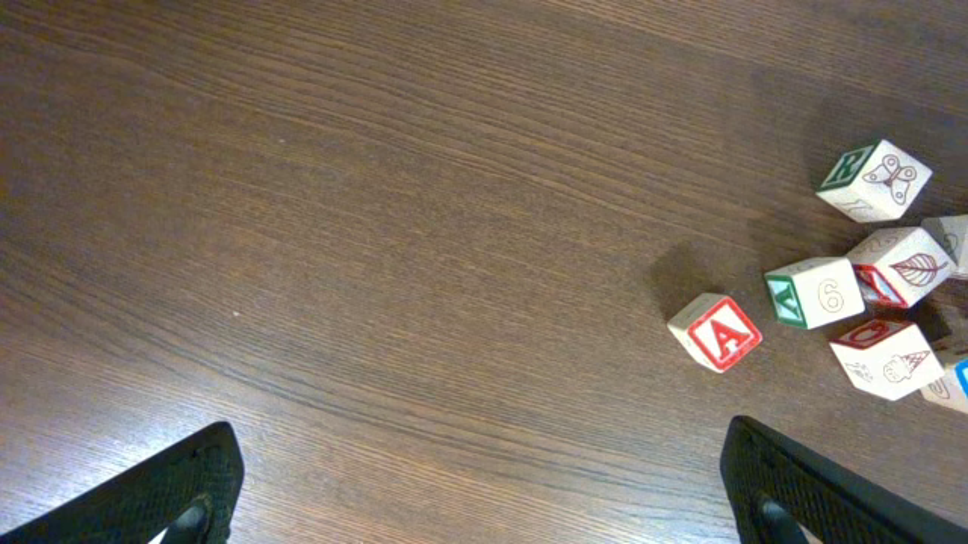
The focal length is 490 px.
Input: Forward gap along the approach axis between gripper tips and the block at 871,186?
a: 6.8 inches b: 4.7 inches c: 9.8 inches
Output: a
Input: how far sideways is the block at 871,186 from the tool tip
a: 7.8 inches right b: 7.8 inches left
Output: a
